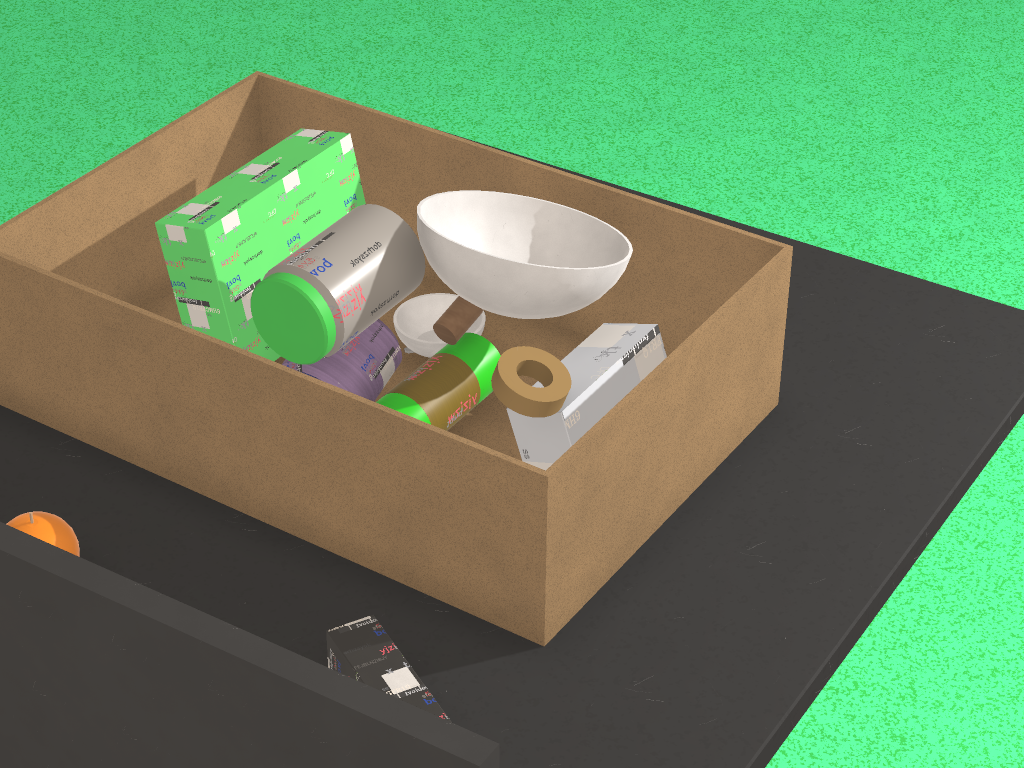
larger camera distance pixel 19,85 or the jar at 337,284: pixel 19,85
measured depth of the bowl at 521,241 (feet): 6.6
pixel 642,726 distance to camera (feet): 5.5
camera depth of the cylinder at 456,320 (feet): 6.5
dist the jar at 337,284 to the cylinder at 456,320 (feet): 0.6
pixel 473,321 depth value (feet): 6.5
